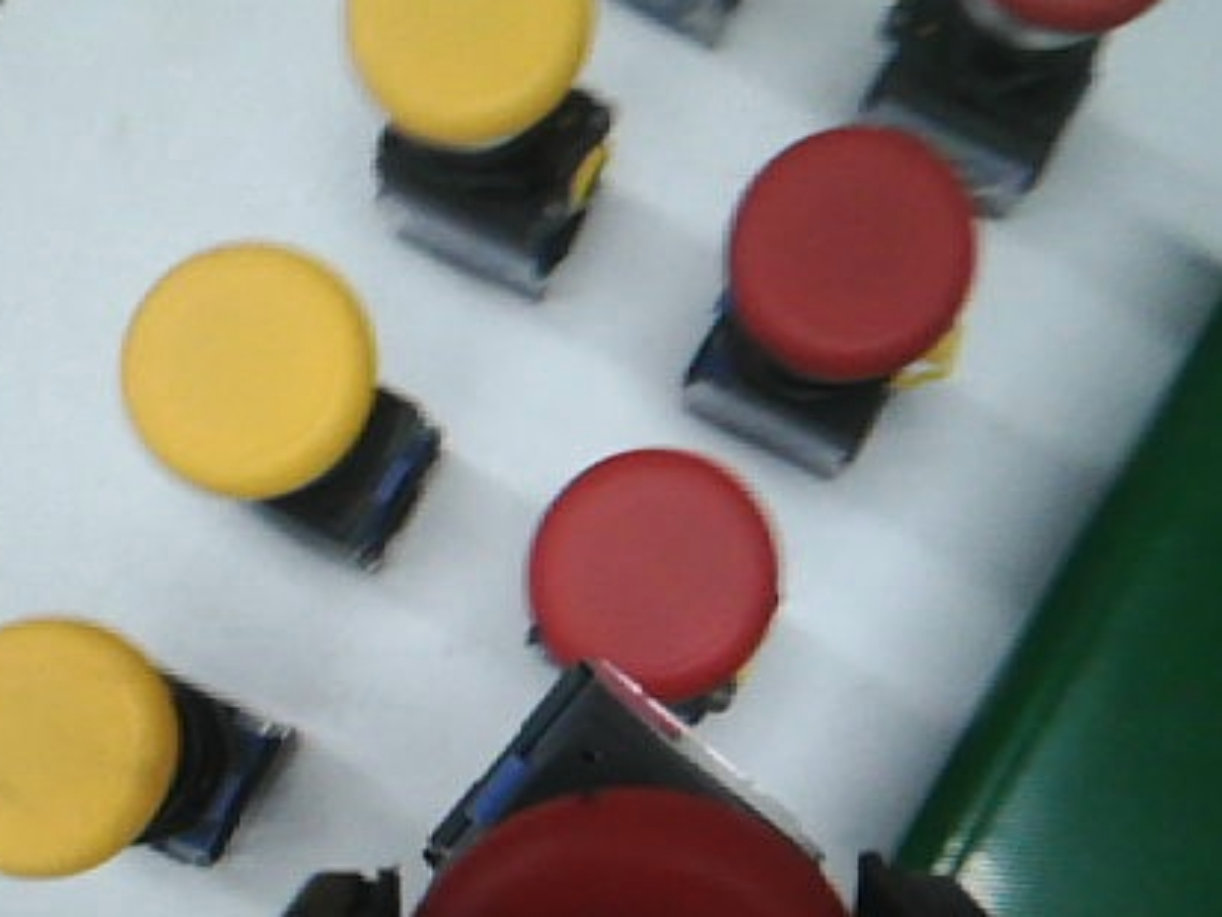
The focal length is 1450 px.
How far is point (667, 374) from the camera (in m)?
0.29
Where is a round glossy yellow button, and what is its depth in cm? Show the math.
Location: (463, 69)
Endpoints: (359, 70), (578, 70)
Apparent size = 578 − 359 = 219 px
Actual size ≈ 3.3 cm
Distance from the camera = focal length × actual size / apparent size = 1450 × 3.3 / 219 = 21.8 cm
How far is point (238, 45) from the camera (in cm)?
29.9
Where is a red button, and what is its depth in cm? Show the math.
Location: (850, 238)
Endpoints: (852, 128), (852, 380)
Apparent size = 380 − 128 = 252 px
Actual size ≈ 3.8 cm
Distance from the camera = focal length × actual size / apparent size = 1450 × 3.8 / 252 = 21.9 cm
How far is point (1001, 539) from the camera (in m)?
0.29
